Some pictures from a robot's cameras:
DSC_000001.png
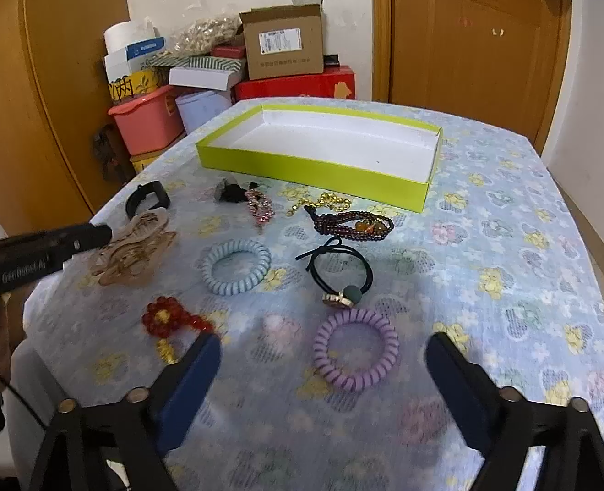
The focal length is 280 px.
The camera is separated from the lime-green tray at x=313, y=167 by 26.6 cm.
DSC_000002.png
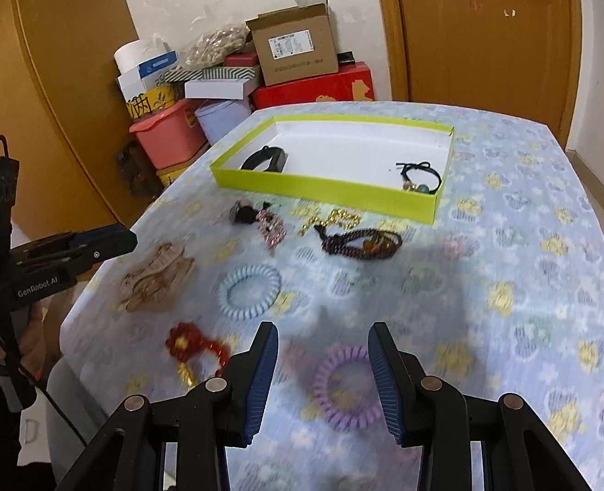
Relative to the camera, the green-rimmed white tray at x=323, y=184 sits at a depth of 26.6 cm.
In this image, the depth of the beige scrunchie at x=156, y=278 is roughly 22.5 cm.
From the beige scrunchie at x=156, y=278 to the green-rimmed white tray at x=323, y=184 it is 17.8 cm.
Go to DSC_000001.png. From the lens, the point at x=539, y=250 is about 19.3 cm away.
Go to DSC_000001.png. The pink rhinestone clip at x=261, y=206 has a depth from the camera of 25.9 cm.
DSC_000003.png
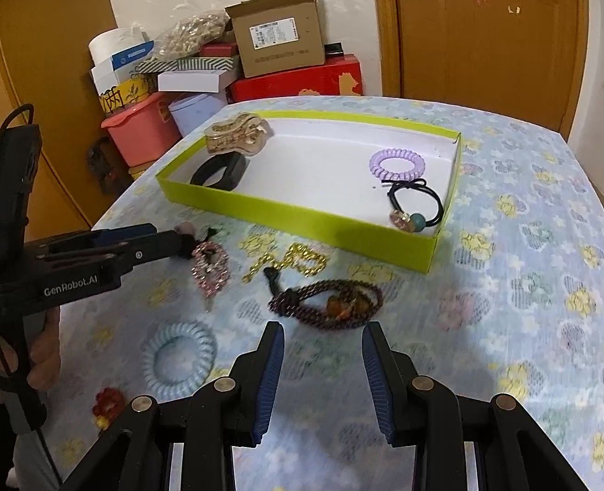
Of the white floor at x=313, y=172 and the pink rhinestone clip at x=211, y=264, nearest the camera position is the pink rhinestone clip.
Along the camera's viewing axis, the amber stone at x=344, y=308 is 15.6 cm out.
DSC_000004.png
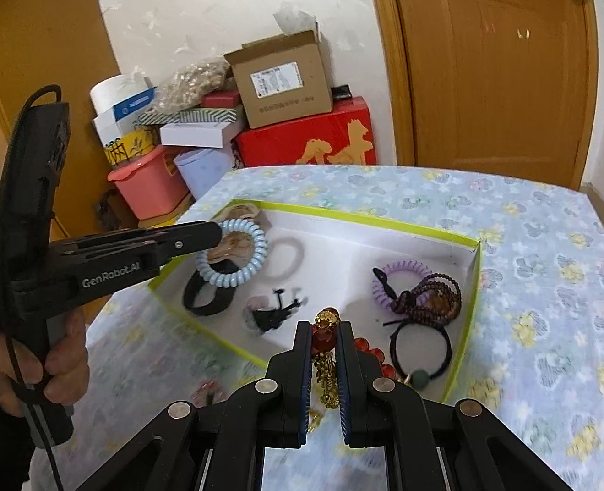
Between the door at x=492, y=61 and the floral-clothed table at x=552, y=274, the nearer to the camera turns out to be the floral-clothed table.
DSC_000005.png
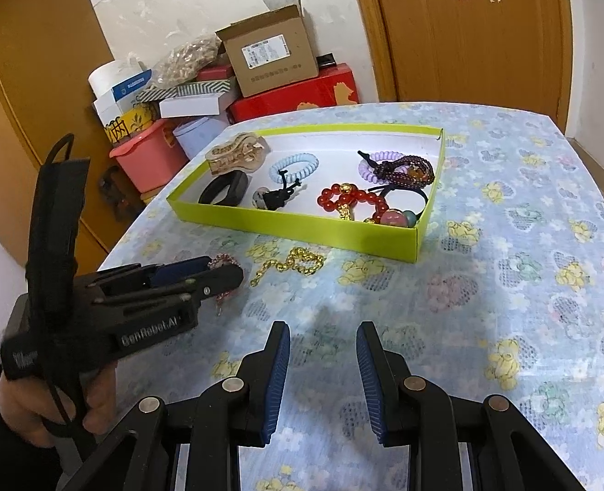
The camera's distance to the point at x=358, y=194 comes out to 23.2 cm.
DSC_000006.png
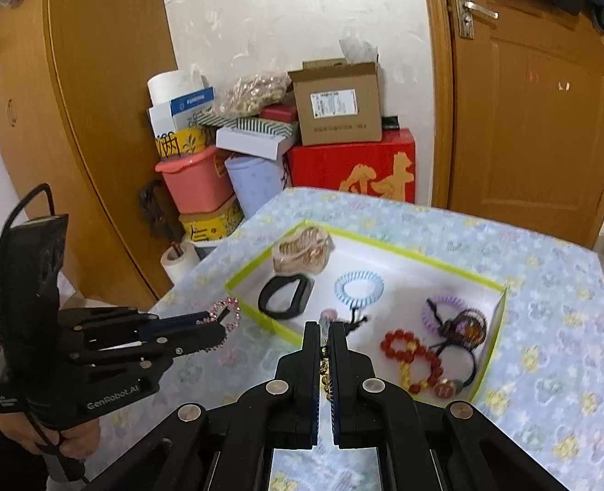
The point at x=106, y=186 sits 69.3 cm from the camera.
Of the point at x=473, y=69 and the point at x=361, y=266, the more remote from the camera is the point at x=473, y=69.
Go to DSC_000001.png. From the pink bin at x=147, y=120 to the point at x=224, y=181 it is 74.2 cm.
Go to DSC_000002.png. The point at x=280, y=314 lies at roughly 20.7 cm from the camera.
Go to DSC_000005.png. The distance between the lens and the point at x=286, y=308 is 18.9 cm.
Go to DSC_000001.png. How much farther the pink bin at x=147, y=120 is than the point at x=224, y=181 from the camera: 48.5 cm.
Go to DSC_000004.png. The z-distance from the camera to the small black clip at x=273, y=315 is 21.3 cm.
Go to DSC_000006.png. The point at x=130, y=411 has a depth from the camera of 22.8 cm.
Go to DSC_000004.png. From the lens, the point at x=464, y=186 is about 29.8 cm away.
